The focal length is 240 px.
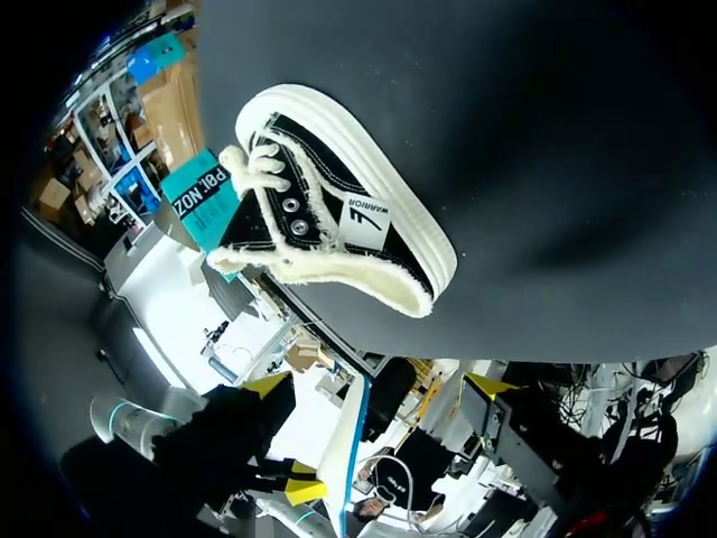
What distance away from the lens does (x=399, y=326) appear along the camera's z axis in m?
0.381

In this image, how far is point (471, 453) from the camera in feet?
8.105

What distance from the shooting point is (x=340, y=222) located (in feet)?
0.493

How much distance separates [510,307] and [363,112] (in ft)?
0.665

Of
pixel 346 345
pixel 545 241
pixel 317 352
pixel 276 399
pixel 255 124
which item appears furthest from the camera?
pixel 317 352

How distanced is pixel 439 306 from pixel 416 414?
3.034 metres

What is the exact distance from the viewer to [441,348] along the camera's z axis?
0.334 metres

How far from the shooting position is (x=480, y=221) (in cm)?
15.2

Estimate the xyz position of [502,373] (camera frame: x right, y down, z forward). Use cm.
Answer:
(94.3, 64.2, 145.2)

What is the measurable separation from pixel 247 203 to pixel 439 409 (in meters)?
1.778

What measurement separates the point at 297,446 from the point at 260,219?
3.748 m

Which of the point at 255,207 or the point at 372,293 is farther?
the point at 372,293

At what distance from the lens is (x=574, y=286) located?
12.4 cm

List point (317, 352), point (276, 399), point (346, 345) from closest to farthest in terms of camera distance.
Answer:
1. point (276, 399)
2. point (346, 345)
3. point (317, 352)

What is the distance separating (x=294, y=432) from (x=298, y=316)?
8.258 ft

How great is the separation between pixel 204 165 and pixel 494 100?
563mm

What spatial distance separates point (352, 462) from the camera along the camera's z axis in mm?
142

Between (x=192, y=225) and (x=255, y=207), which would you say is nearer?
(x=255, y=207)

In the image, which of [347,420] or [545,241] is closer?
[545,241]

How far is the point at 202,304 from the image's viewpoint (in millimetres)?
2651

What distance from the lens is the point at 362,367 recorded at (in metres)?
1.453

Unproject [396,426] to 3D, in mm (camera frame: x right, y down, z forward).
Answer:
(329, 2045, 2986)

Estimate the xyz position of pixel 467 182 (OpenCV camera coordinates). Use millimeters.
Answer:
(62, -69, 136)
